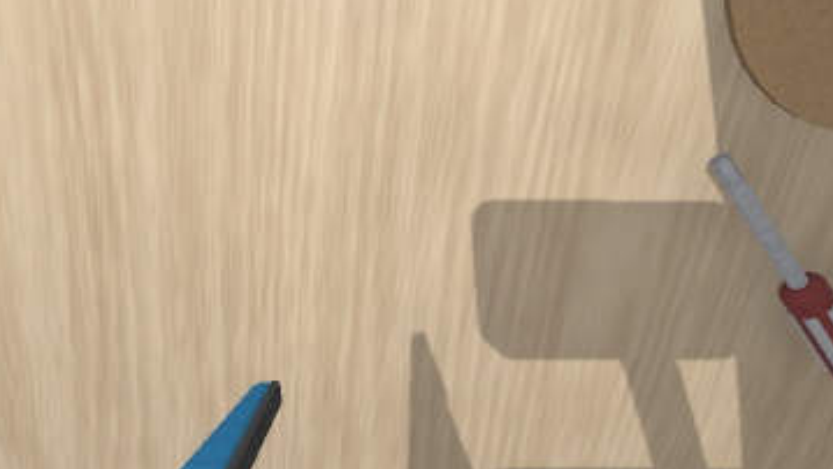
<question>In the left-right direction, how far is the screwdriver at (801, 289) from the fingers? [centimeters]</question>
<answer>Right 9.4 centimeters.</answer>
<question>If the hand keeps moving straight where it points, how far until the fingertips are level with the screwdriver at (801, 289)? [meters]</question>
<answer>0.082 meters.</answer>
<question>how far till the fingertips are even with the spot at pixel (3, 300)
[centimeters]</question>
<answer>8.8 centimeters.</answer>
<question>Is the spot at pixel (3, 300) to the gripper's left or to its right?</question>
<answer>Left.</answer>
